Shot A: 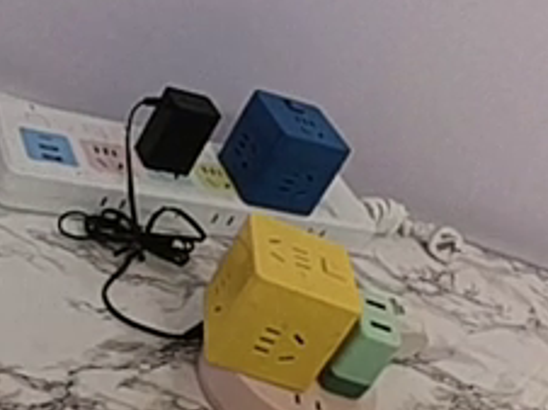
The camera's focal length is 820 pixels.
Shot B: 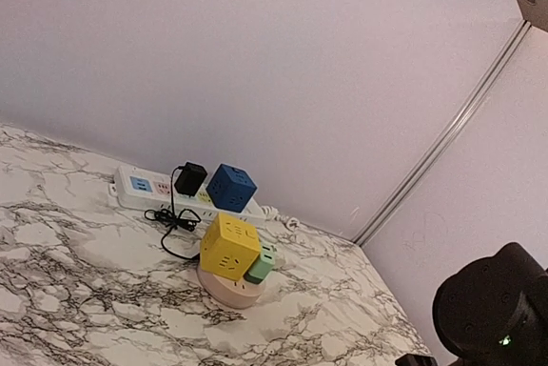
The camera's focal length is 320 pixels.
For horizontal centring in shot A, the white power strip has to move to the right.
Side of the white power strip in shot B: left.
